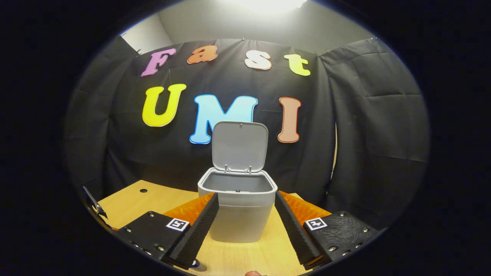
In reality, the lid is 20.3 cm wide.
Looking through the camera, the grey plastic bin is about 46.1 cm away.
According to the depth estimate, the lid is 43.9 cm from the camera.
